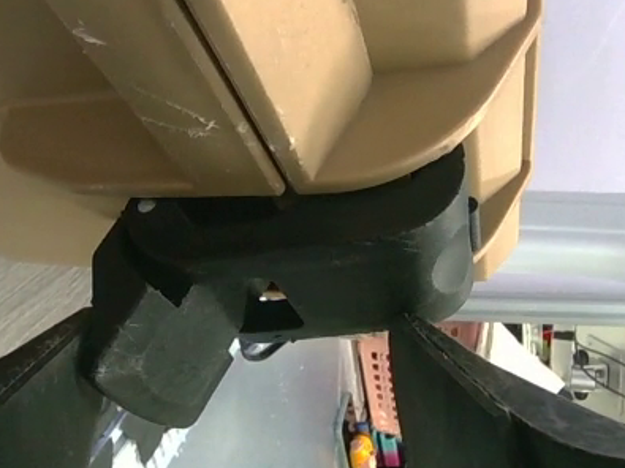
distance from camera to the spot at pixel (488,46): 12.2 cm.
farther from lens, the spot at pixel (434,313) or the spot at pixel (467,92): The spot at pixel (434,313).
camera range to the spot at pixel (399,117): 11.8 cm.
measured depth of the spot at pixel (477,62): 12.1 cm.
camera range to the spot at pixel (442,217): 11.3 cm.
